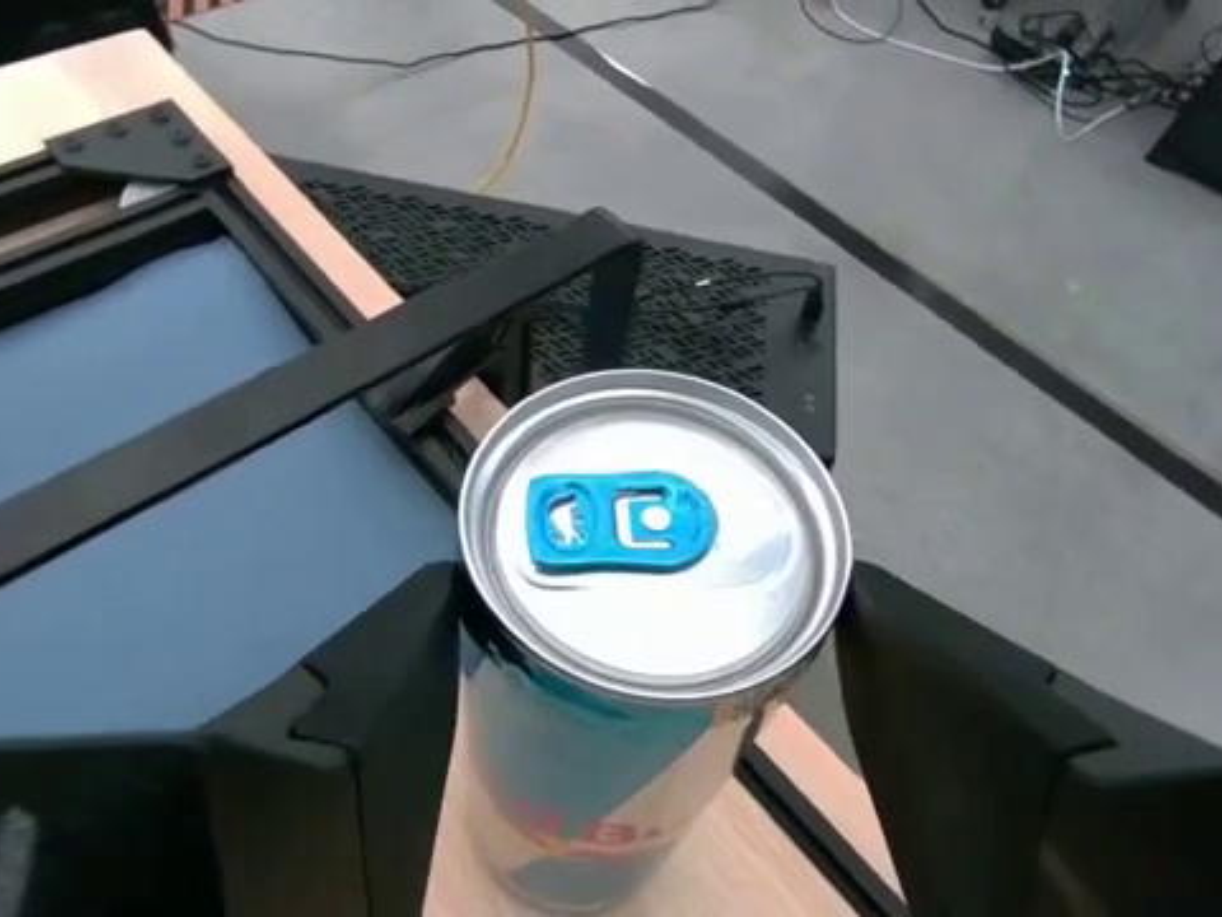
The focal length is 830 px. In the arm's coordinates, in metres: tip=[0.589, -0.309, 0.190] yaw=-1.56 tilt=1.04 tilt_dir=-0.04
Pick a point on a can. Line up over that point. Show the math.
Can: at (645, 599)
Going straight down, the gripper lands at: (660, 602)
Gap right in the picture ≈ -0.004 m
Gap up in the picture ≈ -0.005 m
Picture right, in the arm's axes = (cos(yaw), sin(yaw)) = (cos(-1.56), sin(-1.56)) = (0.011, -1.000)
Picture up, in the arm's axes = (-sin(yaw), cos(yaw)) = (1.000, 0.011)
Move = gap right * picture right + gap up * picture up = -0.004 * (0.011, -1.000) + (-0.005) * (1.000, 0.011) = (-0.005, 0.004) m
Goal = tip + move = (0.589, -0.309) + (-0.005, 0.004) = (0.584, -0.305) m
Length of the move = sqrt((-0.005)^2 + 0.004^2) = 0.006 m
Lined up already (within 0.02 m)? 0.006 < 0.02, so yes
